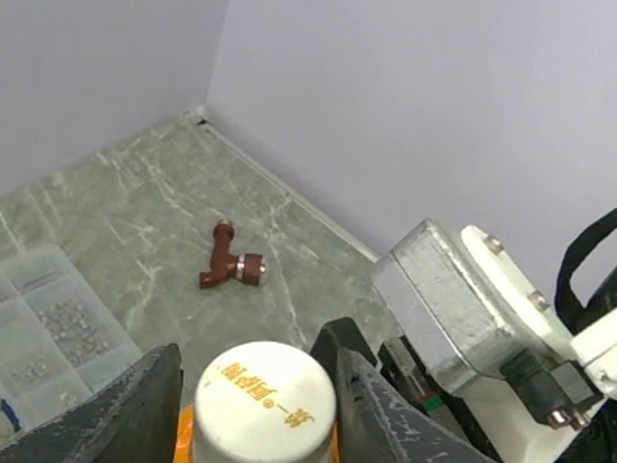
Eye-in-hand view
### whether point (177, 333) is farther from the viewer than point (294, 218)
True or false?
False.

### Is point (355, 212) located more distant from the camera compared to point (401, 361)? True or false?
True.

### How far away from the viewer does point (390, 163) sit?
0.912 m.

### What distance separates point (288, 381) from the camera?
0.135 m.

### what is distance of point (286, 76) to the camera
0.950 m.

